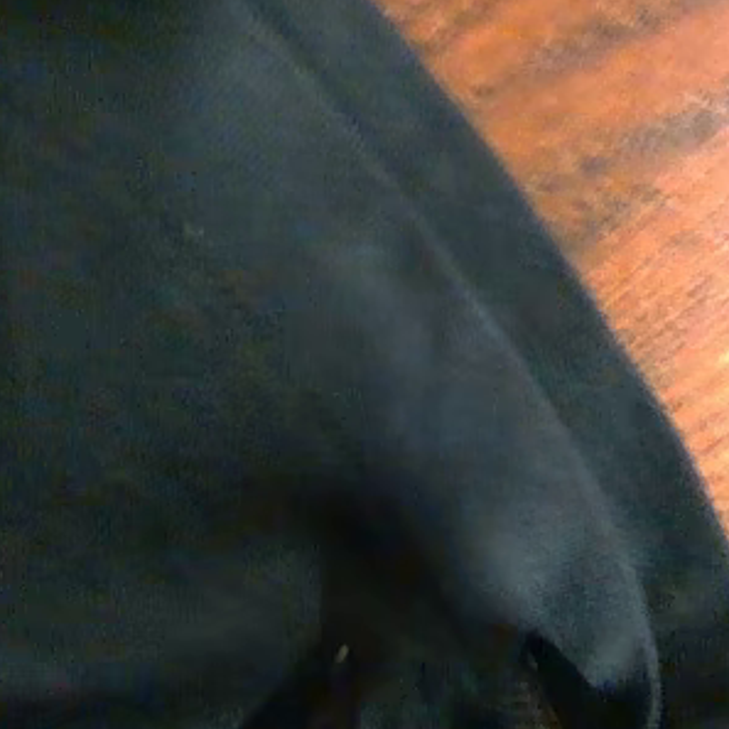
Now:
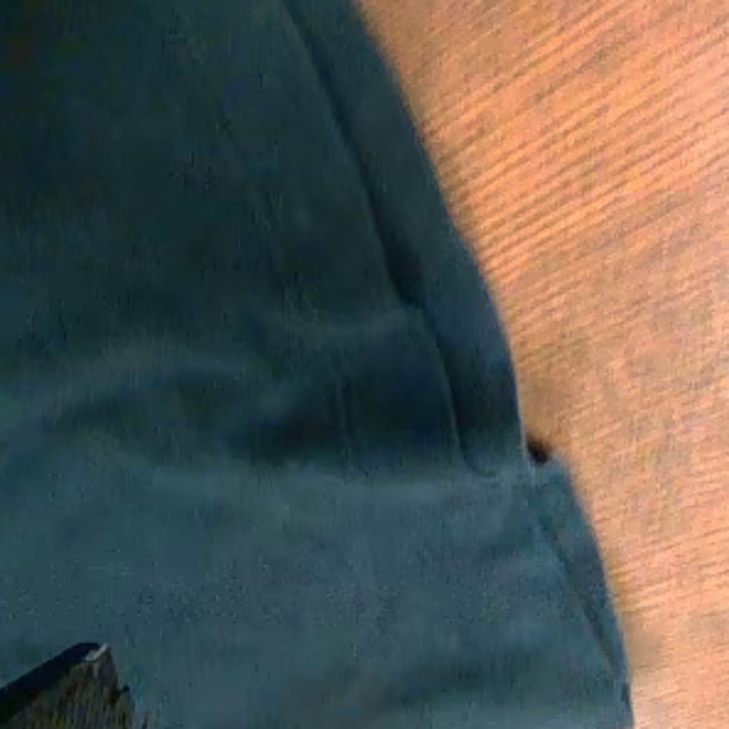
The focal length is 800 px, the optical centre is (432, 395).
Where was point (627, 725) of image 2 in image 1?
out of view
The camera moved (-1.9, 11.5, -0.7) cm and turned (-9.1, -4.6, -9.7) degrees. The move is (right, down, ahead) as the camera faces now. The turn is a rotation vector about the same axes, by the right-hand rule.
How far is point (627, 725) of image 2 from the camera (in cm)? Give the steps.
Match in image 1: out of view, so can't triangulate
Estimated depth ≈ 19.3 cm
